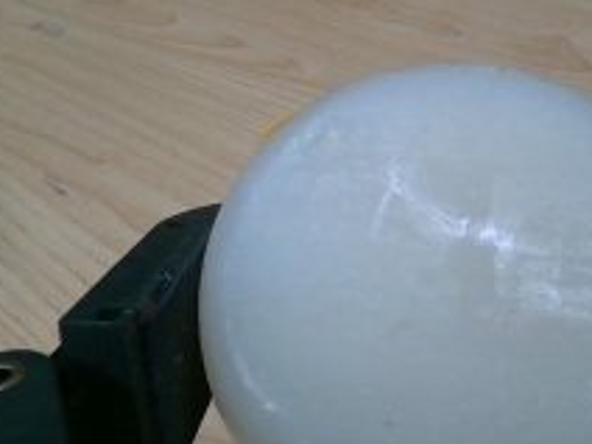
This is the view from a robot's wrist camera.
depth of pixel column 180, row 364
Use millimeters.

79mm.

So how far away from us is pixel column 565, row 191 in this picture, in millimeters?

67mm.

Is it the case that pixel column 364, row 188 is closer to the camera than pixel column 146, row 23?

Yes.

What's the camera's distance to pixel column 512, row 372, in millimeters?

61mm.

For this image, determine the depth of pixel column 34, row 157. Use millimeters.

298mm.

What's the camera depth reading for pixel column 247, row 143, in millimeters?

277mm.

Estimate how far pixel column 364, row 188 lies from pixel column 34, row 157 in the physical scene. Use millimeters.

259mm.

